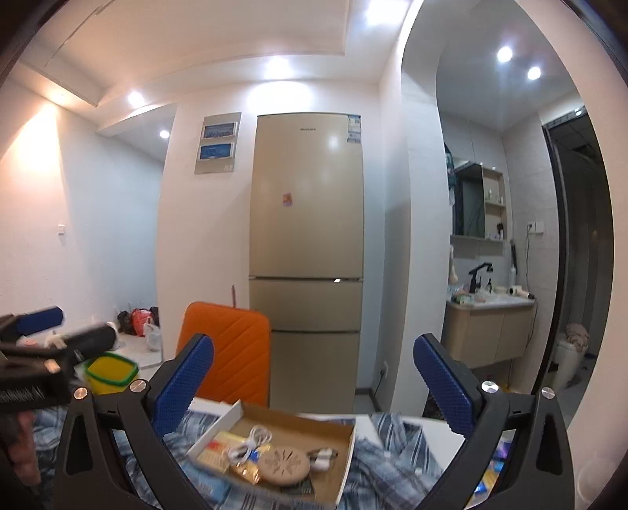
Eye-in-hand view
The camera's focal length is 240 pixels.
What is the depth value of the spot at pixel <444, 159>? The camera is separated from the spot at pixel <444, 159> by 109.2 centimetres.
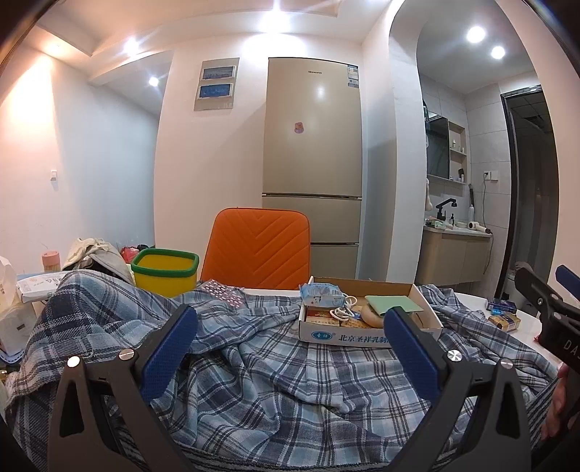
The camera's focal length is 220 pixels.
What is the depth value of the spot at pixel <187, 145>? The camera is separated from the spot at pixel <187, 145> by 145.7 centimetres.
